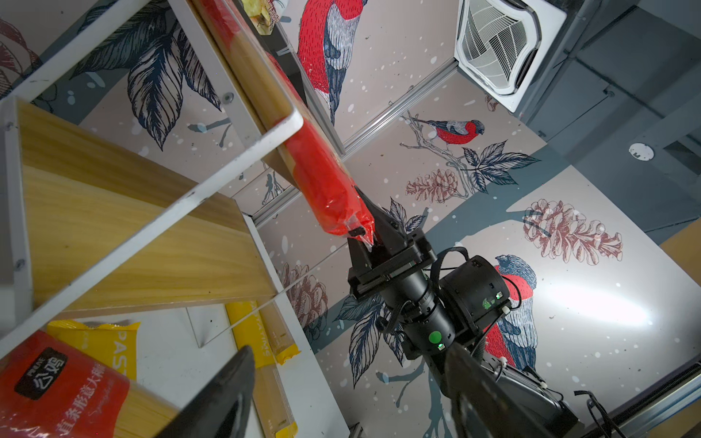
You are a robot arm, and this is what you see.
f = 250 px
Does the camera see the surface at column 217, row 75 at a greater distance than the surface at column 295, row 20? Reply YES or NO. NO.
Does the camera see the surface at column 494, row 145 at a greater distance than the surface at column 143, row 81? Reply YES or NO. YES.
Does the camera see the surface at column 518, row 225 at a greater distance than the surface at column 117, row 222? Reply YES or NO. YES.
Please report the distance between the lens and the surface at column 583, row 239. 26.9 inches.
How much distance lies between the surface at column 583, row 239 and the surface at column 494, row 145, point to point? 13.8 inches.
